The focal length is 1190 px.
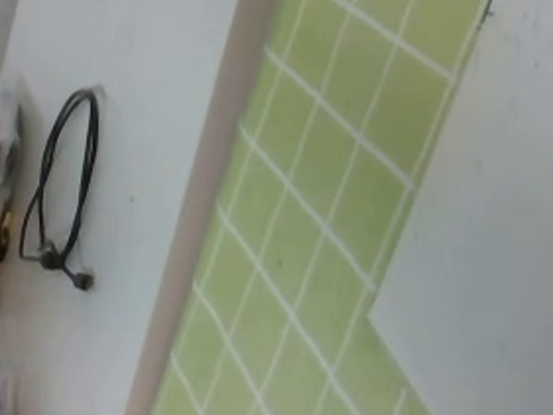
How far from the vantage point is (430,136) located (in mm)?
413

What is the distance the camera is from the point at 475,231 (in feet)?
1.194

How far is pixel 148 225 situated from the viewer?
2.218ft

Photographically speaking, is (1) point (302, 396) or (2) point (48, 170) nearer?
(1) point (302, 396)

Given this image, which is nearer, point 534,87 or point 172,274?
point 534,87

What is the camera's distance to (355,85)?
47.3cm

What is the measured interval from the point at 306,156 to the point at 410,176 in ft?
0.293

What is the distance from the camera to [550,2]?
1.156 ft

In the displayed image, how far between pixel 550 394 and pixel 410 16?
18.1cm

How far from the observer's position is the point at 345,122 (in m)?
0.475

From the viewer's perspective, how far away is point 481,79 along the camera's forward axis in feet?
1.252

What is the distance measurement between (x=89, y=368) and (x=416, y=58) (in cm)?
36.6

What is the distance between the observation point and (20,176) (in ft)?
3.237

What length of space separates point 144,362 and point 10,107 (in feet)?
1.497

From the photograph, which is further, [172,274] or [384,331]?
[172,274]

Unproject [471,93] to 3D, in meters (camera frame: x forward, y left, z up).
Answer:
(0.387, -0.063, 0.037)

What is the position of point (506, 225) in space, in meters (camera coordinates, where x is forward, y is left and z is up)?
(0.348, -0.068, -0.005)
